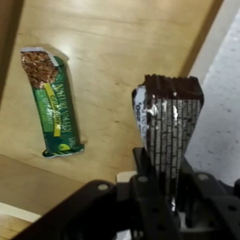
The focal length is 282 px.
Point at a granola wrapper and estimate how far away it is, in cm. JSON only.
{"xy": [57, 112], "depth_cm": 33.4}
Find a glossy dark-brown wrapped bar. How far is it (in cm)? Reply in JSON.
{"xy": [173, 120], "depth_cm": 13.3}
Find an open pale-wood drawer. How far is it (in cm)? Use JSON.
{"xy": [103, 116], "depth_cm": 35.8}
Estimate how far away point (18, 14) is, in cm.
31.5
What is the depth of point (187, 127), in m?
0.134
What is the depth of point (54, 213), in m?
0.103
